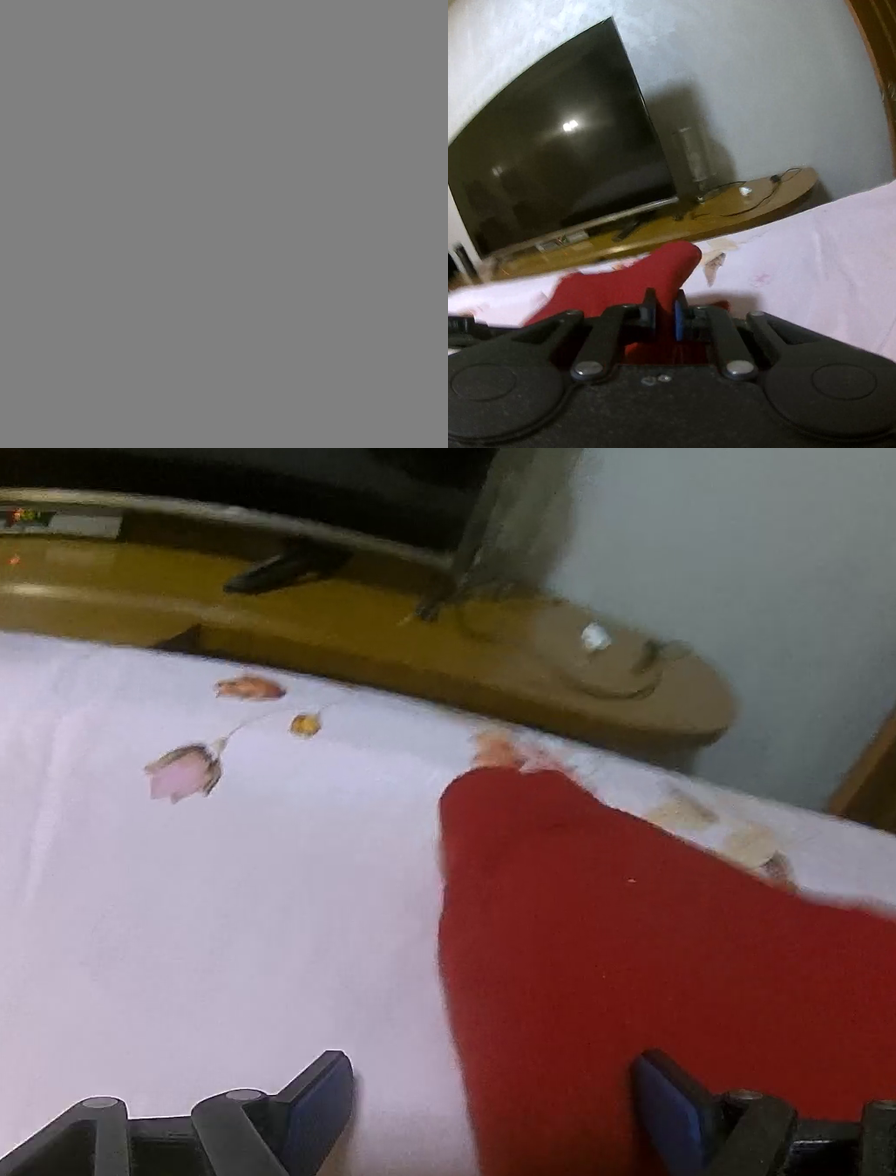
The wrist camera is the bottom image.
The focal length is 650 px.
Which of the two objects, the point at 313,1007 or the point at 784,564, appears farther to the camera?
the point at 784,564

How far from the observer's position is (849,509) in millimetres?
933

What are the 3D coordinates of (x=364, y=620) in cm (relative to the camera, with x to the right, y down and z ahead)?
(-9.1, -20.9, 69.2)

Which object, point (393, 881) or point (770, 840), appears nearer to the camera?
point (393, 881)

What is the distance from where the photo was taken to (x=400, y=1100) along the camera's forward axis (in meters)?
0.168

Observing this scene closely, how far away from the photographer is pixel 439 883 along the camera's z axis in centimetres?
24.5

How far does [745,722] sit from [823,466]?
546 mm

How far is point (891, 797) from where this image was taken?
1.174 m

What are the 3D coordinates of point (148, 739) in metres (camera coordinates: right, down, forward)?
(-0.126, -0.034, 0.258)

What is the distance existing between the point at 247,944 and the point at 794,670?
1.241 m

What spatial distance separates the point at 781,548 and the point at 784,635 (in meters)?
0.178

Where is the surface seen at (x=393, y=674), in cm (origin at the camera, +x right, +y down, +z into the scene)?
(-5.3, -13.6, 63.8)

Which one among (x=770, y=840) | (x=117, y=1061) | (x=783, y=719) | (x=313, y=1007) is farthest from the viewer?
(x=783, y=719)

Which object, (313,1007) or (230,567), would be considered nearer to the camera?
(313,1007)

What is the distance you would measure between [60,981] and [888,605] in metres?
1.394

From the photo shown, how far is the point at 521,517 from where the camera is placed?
33.49 inches

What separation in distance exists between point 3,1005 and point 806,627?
4.257ft

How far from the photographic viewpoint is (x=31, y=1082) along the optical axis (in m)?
0.134

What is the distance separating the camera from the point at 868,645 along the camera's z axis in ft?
3.609

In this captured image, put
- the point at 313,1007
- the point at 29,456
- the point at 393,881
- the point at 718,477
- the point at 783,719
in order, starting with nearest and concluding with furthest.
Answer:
the point at 313,1007 → the point at 393,881 → the point at 29,456 → the point at 718,477 → the point at 783,719

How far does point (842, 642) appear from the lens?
1.100 metres

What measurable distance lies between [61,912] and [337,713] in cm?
17.7

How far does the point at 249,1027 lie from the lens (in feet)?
0.565
